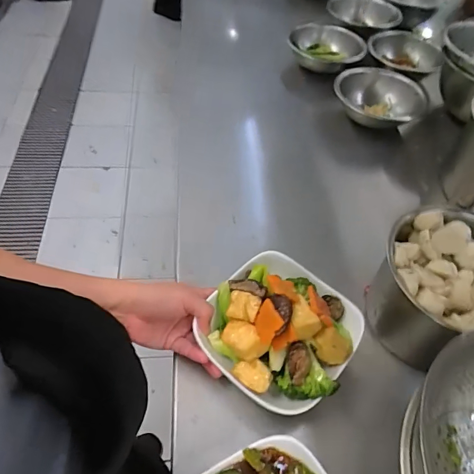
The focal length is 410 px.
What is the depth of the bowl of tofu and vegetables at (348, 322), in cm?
41.7
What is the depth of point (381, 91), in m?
0.708
